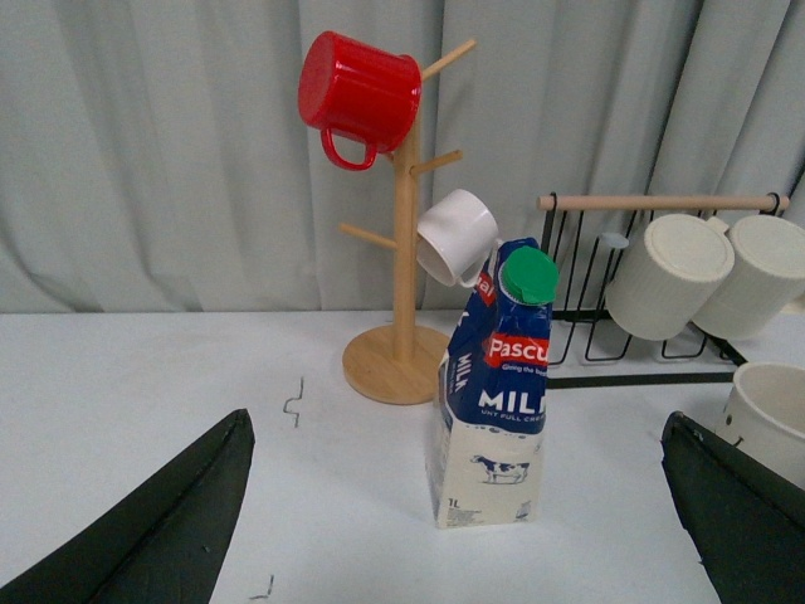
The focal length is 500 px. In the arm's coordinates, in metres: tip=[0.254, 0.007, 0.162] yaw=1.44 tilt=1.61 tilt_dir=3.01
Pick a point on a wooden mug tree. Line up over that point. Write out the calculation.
Wooden mug tree: at (393, 361)
Spot straight below the gripper: below the picture
Offset right in the picture ≈ -0.011 m
Offset up in the picture ≈ 0.357 m
Picture right, in the arm's axes = (cos(yaw), sin(yaw)) = (cos(1.44), sin(1.44)) = (0.130, 0.991)
Picture up, in the arm's axes = (-sin(yaw), cos(yaw)) = (-0.991, 0.130)
Move = offset right × picture right + offset up × picture up = -0.011 × (0.130, 0.991) + 0.357 × (-0.991, 0.130) = (-0.355, 0.036) m
Target = tip + move = (0.254, 0.007) + (-0.355, 0.036) = (-0.101, 0.043) m
Distance to move = √((-0.355)² + 0.036²) = 0.357 m
Lined up before the move (within 0.02 m)? 0.357 ≥ 0.02, so no
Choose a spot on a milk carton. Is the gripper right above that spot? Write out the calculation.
Milk carton: at (484, 443)
Spot straight below the gripper: below the picture
Offset right in the picture ≈ 0.048 m
Offset up in the picture ≈ 0.158 m
Picture right, in the arm's axes = (cos(yaw), sin(yaw)) = (cos(1.44), sin(1.44)) = (0.130, 0.991)
Picture up, in the arm's axes = (-sin(yaw), cos(yaw)) = (-0.991, 0.130)
Move = offset right × picture right + offset up × picture up = 0.048 × (0.130, 0.991) + 0.158 × (-0.991, 0.130) = (-0.150, 0.068) m
Target = tip + move = (0.254, 0.007) + (-0.150, 0.068) = (0.104, 0.075) m
Distance to move = √((-0.150)² + 0.068²) = 0.165 m
Lined up (within 0.02 m)? 0.165 ≥ 0.02, so no
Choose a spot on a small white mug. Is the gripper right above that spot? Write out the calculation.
Small white mug: at (767, 277)
Spot straight below the gripper: below the picture
Offset right in the picture ≈ 0.304 m
Offset up in the picture ≈ 0.305 m
Picture right, in the arm's axes = (cos(yaw), sin(yaw)) = (cos(1.44), sin(1.44)) = (0.130, 0.991)
Picture up, in the arm's axes = (-sin(yaw), cos(yaw)) = (-0.991, 0.130)
Move = offset right × picture right + offset up × picture up = 0.304 × (0.130, 0.991) + 0.305 × (-0.991, 0.130) = (-0.263, 0.341) m
Target = tip + move = (0.254, 0.007) + (-0.263, 0.341) = (-0.009, 0.348) m
Distance to move = √((-0.263)² + 0.341²) = 0.431 m
Lined up (within 0.02 m)? 0.431 ≥ 0.02, so no
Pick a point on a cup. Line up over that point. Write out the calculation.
Cup: at (359, 88)
Spot straight below the gripper: below the picture
Offset right in the picture ≈ -0.039 m
Offset up in the picture ≈ 0.292 m
Picture right, in the arm's axes = (cos(yaw), sin(yaw)) = (cos(1.44), sin(1.44)) = (0.130, 0.991)
Picture up, in the arm's axes = (-sin(yaw), cos(yaw)) = (-0.991, 0.130)
Move = offset right × picture right + offset up × picture up = -0.039 × (0.130, 0.991) + 0.292 × (-0.991, 0.130) = (-0.294, -0.001) m
Target = tip + move = (0.254, 0.007) + (-0.294, -0.001) = (-0.040, 0.006) m
Distance to move = √((-0.294)² + (-0.001)²) = 0.294 m
Lined up before the move (within 0.02 m)? 0.294 ≥ 0.02, so no
